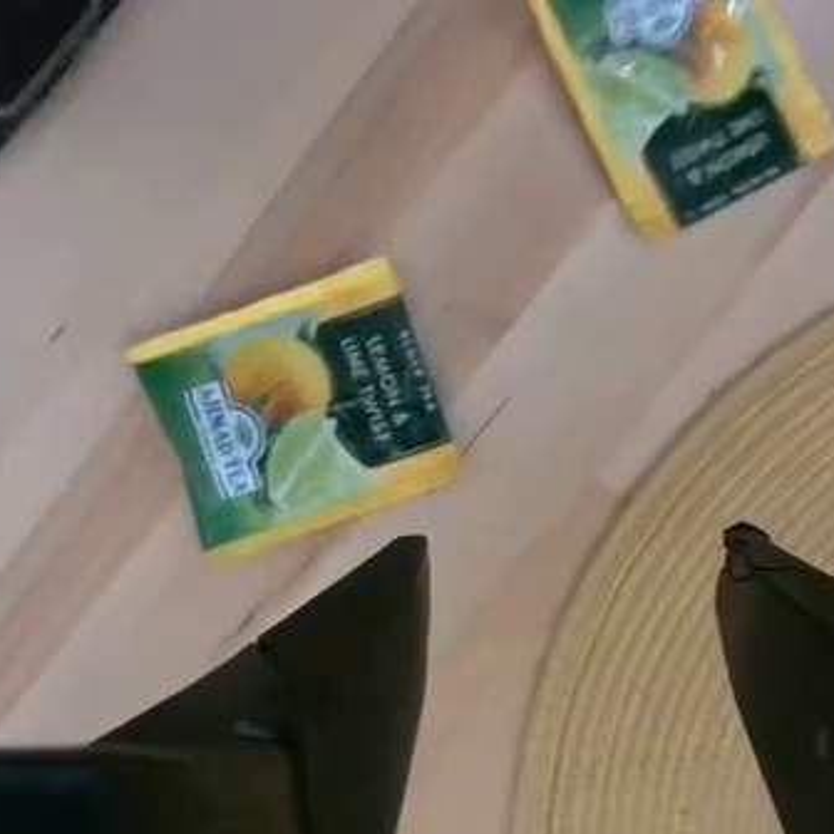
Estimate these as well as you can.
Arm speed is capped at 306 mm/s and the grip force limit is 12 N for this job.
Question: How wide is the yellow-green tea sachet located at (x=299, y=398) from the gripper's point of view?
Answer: 2.8 inches

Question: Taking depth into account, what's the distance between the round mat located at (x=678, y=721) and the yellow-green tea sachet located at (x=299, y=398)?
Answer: 5.7 inches

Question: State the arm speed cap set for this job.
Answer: The arm speed is capped at 306 mm/s.

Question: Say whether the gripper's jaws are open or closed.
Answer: The gripper's jaws are open.

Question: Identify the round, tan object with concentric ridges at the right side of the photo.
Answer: It is a round woven placemat.

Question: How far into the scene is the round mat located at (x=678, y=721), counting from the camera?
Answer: 9.3 inches

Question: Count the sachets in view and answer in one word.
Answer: Two

